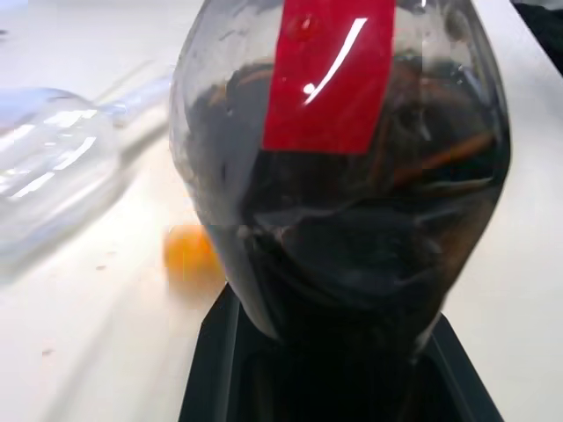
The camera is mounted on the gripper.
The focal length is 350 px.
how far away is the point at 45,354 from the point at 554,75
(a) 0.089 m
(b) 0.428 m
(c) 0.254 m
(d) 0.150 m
b
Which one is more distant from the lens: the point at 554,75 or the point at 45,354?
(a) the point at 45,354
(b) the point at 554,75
b
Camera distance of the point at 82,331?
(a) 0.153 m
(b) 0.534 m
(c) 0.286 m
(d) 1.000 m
a
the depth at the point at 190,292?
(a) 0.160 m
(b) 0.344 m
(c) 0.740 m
a
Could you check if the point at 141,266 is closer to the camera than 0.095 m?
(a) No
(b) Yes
a
